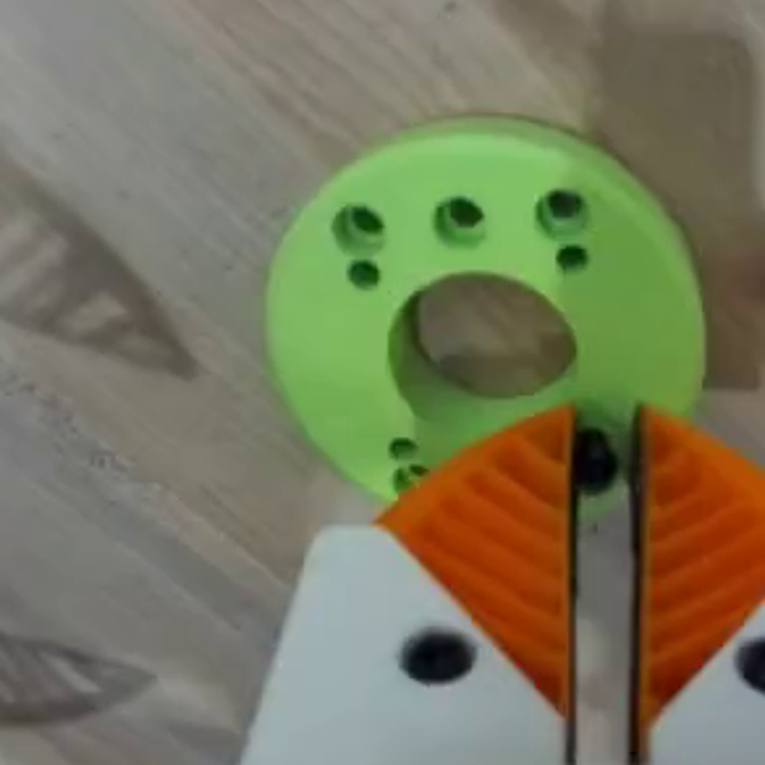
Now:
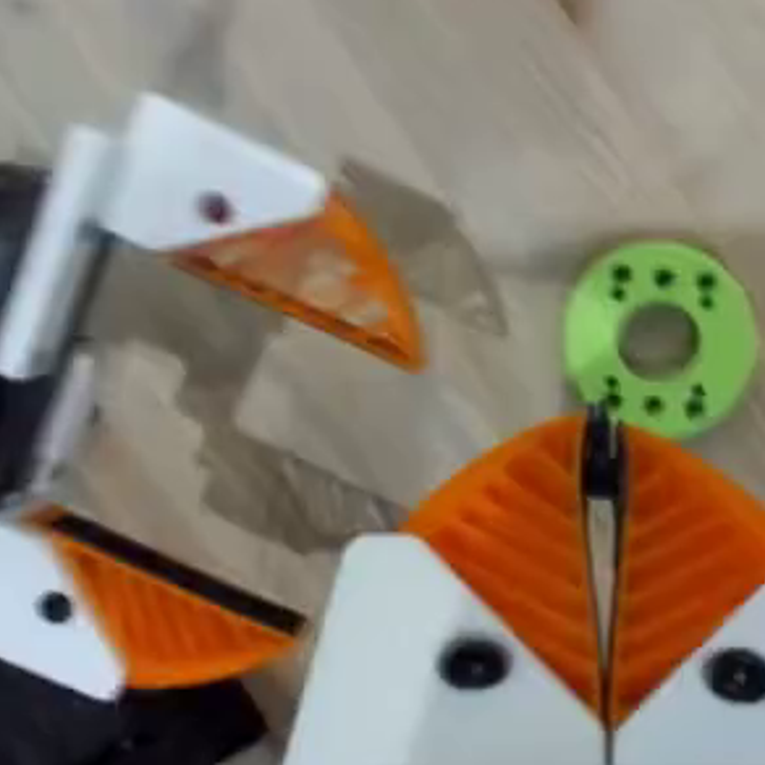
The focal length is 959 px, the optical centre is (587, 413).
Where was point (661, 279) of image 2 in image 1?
[458, 223]
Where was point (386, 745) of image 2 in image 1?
on the gripper
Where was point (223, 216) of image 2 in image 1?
out of view
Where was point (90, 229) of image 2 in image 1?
out of view
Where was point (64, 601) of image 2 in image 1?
out of view
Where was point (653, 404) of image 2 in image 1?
hidden
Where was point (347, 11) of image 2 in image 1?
out of view
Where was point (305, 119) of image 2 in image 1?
out of view
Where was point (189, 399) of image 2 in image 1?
out of view
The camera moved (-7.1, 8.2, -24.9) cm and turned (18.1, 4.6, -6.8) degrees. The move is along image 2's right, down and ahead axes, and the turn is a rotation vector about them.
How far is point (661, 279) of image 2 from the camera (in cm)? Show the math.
Same point in image 1: (458, 223)
Lens distortion: small
Corrected for the turn = (458, 223) rotated by (-18.1, -4.6, 6.8) degrees = (386, 509)
Shift in x = 386 − 661 = -275 px
Pixels from centre = 386 − 587 = -201 px
Depth = (focal length × move right − pixels from centre × move ahead) ÷ shift = (959 × (-7.1) − (-201) × (-24.9)) ÷ (-275) = (-6808.9 − 5004.9) ÷ (-275) = -11813.8 ÷ (-275) = 43.0 cm
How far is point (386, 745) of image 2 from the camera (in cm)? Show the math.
Same point in image 1: it moves with the camera, so can't triangulate
Estimated depth ≈ 12.5 cm
